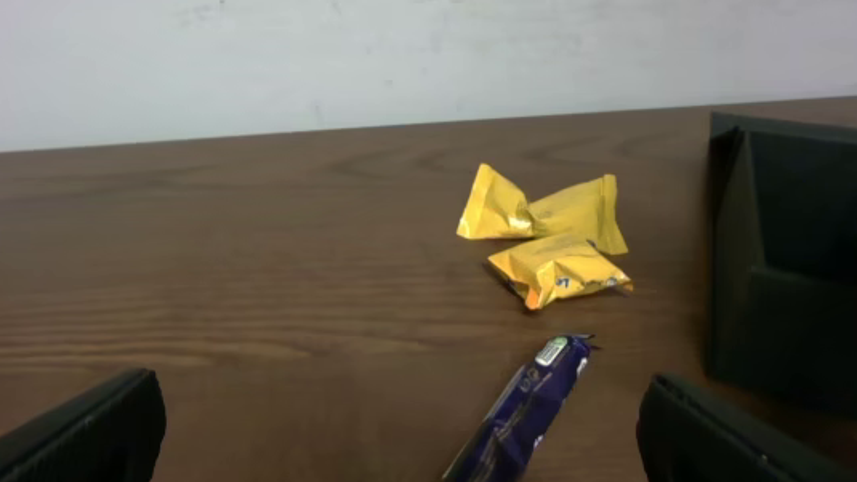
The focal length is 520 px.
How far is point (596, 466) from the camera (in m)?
0.248
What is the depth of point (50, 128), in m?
0.601
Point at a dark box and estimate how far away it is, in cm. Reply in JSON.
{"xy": [806, 321], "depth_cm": 23.9}
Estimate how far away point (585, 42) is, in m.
0.572
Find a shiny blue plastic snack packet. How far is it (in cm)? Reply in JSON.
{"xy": [486, 469], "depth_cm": 21.5}
